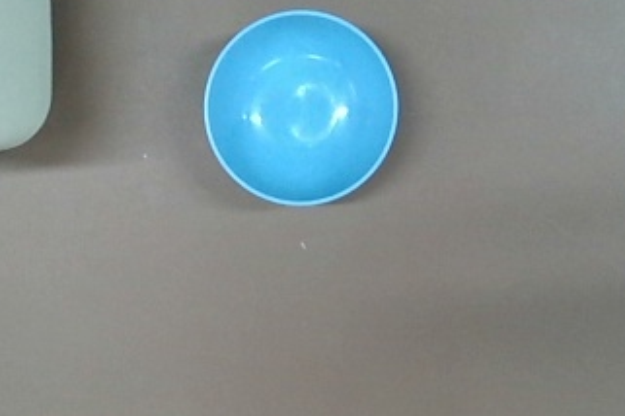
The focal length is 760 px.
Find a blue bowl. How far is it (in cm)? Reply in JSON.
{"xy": [300, 107], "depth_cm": 56.1}
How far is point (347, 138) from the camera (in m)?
0.555
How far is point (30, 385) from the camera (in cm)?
60.9
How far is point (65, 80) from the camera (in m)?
0.580
